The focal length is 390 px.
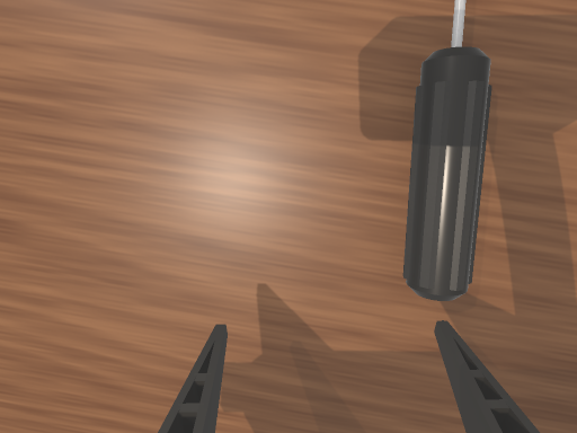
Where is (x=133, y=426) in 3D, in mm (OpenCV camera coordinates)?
(-65, 88, 162)

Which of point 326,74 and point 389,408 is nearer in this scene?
point 326,74

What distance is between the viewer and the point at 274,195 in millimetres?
141

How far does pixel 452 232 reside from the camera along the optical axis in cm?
11.9

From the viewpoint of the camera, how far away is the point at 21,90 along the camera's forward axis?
140mm

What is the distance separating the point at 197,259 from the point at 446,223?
0.291 ft

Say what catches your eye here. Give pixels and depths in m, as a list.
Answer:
- screwdriver (446, 168): 0.116 m

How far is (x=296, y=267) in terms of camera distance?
0.14 meters

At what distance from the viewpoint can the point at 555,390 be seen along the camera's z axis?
0.15m

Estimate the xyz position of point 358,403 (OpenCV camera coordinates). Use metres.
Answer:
(0.028, 0.074, 0.153)

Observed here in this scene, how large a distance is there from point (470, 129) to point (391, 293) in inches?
2.54

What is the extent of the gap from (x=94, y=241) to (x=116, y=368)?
53 mm

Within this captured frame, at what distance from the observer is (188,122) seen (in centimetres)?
13.8

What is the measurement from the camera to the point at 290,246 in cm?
14.4

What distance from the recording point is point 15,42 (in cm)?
13.7

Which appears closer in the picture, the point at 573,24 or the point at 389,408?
the point at 573,24

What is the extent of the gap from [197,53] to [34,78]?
60 millimetres
